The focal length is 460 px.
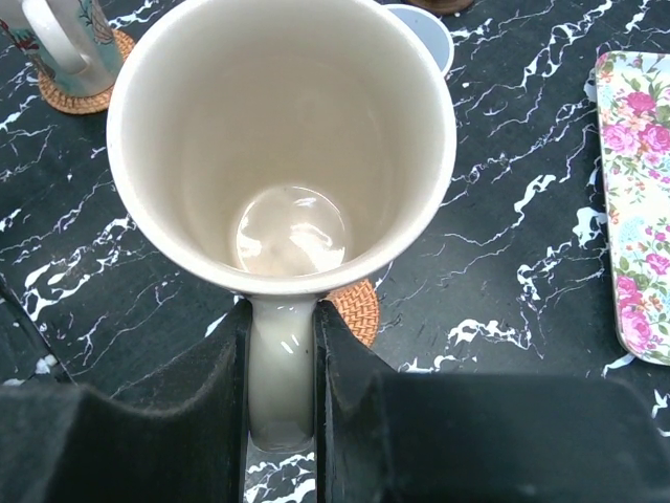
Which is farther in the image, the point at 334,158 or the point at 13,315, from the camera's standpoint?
the point at 13,315

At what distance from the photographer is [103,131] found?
0.427 m

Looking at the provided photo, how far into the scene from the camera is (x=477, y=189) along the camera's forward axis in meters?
0.415

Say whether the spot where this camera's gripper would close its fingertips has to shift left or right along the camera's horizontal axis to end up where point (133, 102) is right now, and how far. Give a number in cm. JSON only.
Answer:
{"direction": "left", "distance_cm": 3.8}

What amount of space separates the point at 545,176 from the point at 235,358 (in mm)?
395

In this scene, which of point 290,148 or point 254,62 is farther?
point 290,148

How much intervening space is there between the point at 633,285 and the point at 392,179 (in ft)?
1.088

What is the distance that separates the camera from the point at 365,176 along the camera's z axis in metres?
0.161

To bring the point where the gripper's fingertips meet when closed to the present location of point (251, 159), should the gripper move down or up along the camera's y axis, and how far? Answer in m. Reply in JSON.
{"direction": "up", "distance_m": 0.053}

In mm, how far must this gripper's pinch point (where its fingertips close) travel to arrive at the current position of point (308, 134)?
63

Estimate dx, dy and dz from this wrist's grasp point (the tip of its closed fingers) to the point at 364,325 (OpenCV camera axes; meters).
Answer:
(0.040, 0.040, 0.218)

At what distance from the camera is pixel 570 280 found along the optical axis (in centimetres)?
38.8

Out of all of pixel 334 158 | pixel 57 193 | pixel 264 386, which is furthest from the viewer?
pixel 57 193

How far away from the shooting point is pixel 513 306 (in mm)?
379

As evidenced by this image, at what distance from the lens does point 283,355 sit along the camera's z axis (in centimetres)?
12.0

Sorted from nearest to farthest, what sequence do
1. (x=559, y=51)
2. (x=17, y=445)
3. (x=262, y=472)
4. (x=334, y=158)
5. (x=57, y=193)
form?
(x=17, y=445) < (x=334, y=158) < (x=262, y=472) < (x=57, y=193) < (x=559, y=51)

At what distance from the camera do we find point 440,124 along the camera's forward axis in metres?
0.122

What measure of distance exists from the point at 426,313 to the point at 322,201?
223 millimetres

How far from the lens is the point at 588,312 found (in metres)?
0.379

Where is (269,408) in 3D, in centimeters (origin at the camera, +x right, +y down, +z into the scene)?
(-1.8, 4.2, 12.0)

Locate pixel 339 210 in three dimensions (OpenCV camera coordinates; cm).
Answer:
(0.2, -1.6, 17.8)

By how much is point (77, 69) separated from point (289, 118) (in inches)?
10.83

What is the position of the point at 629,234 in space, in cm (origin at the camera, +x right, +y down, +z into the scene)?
(25.1, -1.5, 39.9)

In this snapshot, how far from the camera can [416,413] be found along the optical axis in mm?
36

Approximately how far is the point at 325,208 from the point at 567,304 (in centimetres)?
28.7

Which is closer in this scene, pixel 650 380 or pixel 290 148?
pixel 290 148

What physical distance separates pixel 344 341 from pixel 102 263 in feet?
1.133
